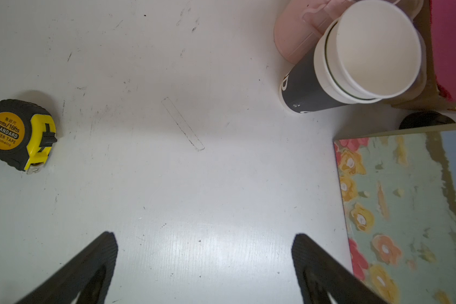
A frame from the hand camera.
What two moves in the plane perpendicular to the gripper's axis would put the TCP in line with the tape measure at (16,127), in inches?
8.5 inches to the left and 0.3 inches up to line up with the tape measure at (16,127).

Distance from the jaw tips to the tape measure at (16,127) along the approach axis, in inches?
Something like 5.4 inches.

